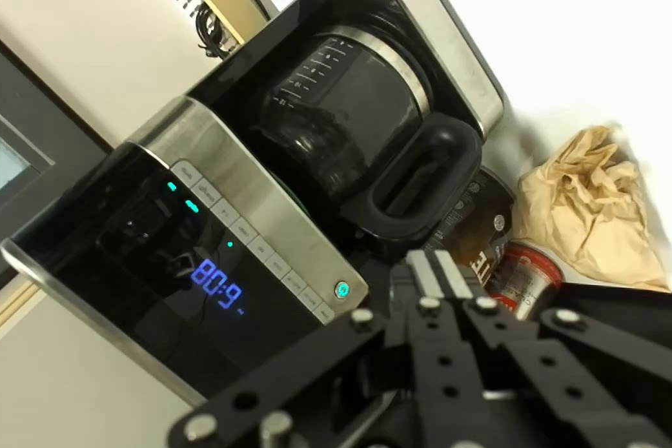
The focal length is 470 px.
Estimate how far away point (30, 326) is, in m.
0.56
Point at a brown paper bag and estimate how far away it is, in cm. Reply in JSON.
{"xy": [579, 213], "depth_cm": 40.3}
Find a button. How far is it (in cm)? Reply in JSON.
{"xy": [183, 168], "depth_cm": 28.7}
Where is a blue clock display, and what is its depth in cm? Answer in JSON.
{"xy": [209, 276], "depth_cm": 30.3}
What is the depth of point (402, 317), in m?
0.13
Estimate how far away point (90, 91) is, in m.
0.59
